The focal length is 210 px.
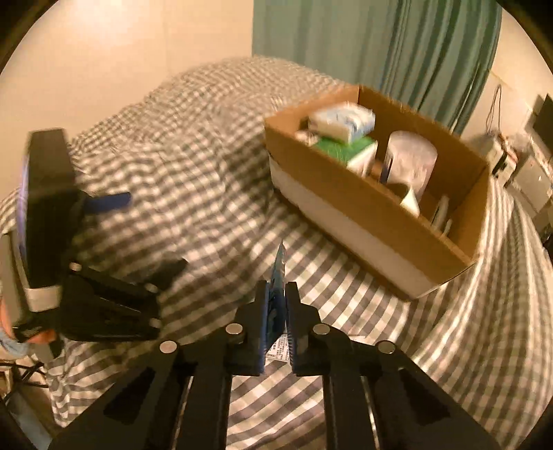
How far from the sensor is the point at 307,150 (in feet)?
0.533

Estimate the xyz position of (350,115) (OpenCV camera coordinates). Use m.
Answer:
(0.080, -0.126, 0.197)

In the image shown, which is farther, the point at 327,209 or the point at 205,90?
the point at 205,90

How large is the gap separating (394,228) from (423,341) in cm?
11.3

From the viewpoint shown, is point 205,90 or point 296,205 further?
point 205,90

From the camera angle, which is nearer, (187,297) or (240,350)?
(240,350)

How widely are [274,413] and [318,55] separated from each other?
1.360 metres

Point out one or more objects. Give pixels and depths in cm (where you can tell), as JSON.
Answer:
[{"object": "green-topped pack", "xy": [348, 147], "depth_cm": 19.7}, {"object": "flat teal packet", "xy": [279, 268]}, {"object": "white tissue pack", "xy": [343, 120], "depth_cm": 19.1}, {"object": "cardboard box", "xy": [345, 193], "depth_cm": 16.0}, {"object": "round clear tub", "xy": [410, 159]}]

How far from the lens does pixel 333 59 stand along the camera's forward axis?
938mm

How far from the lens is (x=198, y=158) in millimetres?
256

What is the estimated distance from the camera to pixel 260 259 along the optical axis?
0.711 feet

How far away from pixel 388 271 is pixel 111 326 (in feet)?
0.729

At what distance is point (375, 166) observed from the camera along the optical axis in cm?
28.5

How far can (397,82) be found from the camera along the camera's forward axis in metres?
1.419

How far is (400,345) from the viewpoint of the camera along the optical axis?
160 mm

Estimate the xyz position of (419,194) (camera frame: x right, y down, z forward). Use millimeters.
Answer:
(169, -45, 208)

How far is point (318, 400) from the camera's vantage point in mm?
132

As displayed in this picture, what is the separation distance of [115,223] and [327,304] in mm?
232
